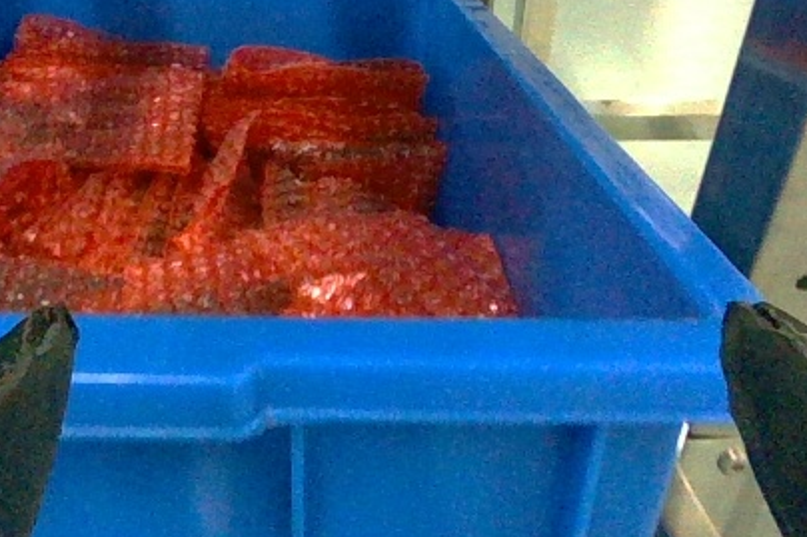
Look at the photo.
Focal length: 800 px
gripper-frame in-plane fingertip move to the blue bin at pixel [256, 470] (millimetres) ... left: 24 and down: 80
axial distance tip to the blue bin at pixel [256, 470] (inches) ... 1.7
